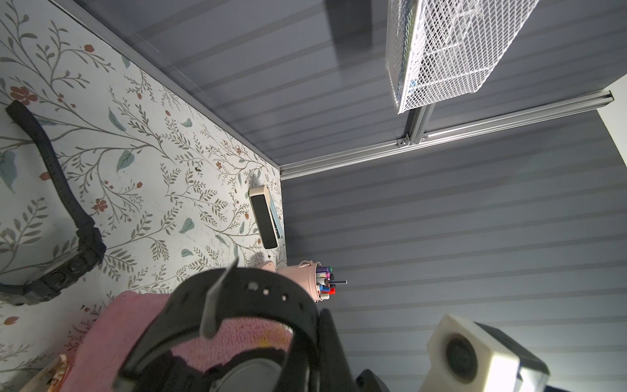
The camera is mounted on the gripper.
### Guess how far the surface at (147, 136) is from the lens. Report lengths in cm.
about 30.4 cm

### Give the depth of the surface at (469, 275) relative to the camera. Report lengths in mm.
about 607 mm

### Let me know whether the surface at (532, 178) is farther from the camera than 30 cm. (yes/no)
yes

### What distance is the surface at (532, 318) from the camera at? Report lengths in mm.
about 553 mm

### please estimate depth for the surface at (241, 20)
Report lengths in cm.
about 30.9 cm

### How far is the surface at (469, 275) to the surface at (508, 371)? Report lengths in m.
about 0.612 m

